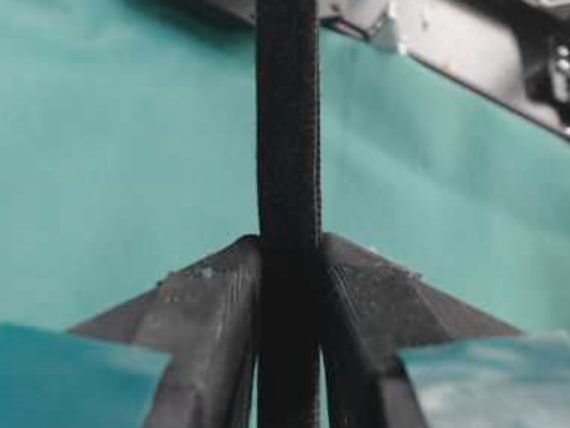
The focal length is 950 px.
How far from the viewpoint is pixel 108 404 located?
78mm

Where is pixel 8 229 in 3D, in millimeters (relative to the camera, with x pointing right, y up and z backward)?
(-127, -7, -434)

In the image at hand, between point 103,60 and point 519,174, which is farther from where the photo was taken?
point 519,174

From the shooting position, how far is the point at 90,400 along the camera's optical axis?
78mm

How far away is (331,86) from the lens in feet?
2.00

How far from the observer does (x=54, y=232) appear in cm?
44.4

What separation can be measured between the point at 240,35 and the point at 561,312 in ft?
0.86

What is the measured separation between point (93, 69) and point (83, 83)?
0.53 inches

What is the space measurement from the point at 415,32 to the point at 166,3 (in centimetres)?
21.3

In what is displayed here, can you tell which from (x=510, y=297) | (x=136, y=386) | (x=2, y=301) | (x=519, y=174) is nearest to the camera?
(x=136, y=386)

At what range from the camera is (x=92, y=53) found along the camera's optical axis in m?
0.53

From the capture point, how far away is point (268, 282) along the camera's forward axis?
149 mm

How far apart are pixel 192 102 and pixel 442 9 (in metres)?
0.29

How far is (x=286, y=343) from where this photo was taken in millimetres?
151

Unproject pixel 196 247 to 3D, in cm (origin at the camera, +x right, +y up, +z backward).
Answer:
(-4.5, -1.7, -48.0)

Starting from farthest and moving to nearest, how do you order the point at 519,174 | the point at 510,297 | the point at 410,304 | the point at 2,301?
1. the point at 519,174
2. the point at 510,297
3. the point at 2,301
4. the point at 410,304

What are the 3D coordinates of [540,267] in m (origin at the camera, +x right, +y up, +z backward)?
(0.160, -0.033, -0.600)

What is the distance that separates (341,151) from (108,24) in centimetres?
15.7

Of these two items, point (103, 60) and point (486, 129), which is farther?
point (486, 129)

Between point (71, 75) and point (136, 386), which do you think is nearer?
point (136, 386)

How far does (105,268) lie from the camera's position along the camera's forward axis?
446 millimetres

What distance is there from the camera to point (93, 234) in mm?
455

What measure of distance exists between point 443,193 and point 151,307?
505mm
